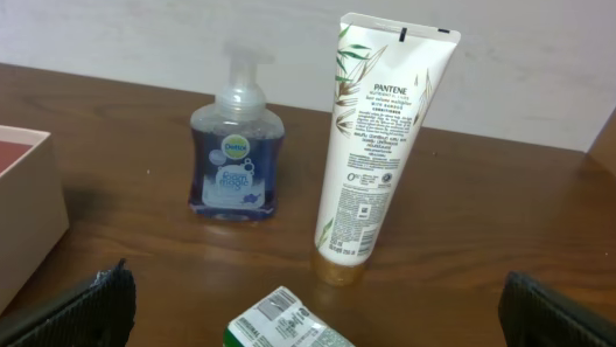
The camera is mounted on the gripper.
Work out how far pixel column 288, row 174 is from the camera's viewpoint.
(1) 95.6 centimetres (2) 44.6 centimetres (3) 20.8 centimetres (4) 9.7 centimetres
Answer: (2)
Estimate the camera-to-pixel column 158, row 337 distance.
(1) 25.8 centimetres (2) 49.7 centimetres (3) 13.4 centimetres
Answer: (1)
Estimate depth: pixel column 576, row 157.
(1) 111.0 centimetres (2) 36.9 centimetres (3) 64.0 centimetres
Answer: (3)
